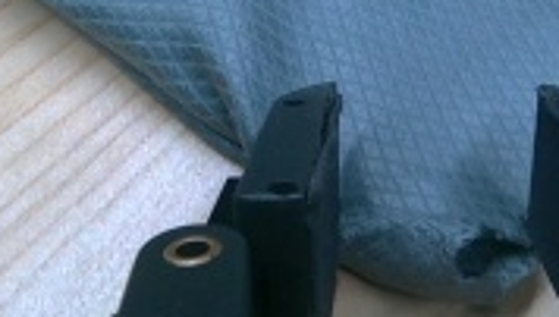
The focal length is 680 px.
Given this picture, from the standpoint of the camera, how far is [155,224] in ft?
0.379

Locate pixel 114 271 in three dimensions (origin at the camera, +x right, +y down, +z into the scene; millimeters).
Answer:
(-25, 17, 113)

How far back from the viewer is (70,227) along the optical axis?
11.6 cm

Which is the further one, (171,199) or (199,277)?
(171,199)

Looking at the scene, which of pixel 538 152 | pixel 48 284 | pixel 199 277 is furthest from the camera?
pixel 48 284

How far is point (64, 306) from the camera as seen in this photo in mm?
111

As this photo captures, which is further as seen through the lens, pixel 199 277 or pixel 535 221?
pixel 535 221

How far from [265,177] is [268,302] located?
1.3 cm

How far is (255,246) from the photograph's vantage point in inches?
2.83

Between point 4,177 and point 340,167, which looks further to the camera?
point 4,177

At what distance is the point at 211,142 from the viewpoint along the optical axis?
0.380 feet

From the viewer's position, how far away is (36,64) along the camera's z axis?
0.131 meters

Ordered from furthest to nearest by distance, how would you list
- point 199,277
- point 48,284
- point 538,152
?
point 48,284
point 538,152
point 199,277

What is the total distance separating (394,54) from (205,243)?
0.177 ft

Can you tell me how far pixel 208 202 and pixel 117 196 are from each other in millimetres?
15

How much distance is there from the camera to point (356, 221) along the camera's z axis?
0.317 feet

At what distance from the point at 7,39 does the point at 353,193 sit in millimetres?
75

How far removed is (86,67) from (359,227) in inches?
2.50

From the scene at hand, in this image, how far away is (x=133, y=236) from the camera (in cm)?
11.5

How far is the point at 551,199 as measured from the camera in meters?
0.084

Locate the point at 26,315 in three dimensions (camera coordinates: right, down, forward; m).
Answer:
(-0.038, 0.023, 0.111)

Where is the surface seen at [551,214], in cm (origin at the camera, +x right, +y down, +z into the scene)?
(3.5, 0.7, 8.4)

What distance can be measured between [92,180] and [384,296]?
0.173 feet
